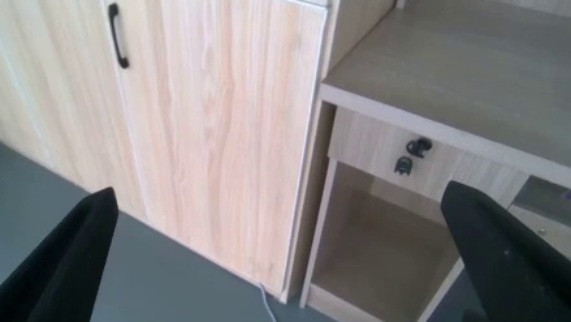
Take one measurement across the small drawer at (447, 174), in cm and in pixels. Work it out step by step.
Actual span ≈ 27.9 cm
Edge pixels: (333, 133), (512, 198)
Span in the image = √((512 − 333)² + (198 − 133)²) = 190 px
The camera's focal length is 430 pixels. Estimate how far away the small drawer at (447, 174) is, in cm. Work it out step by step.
Distance = focal length × actual span ÷ span in the image = 430 × 27.9 ÷ 190 = 63.1 cm
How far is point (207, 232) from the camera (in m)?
1.088
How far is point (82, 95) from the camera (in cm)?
98.9
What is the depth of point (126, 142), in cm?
102.1
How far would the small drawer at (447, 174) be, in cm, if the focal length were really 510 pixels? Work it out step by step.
Distance = focal length × actual span ÷ span in the image = 510 × 27.9 ÷ 190 = 74.9 cm
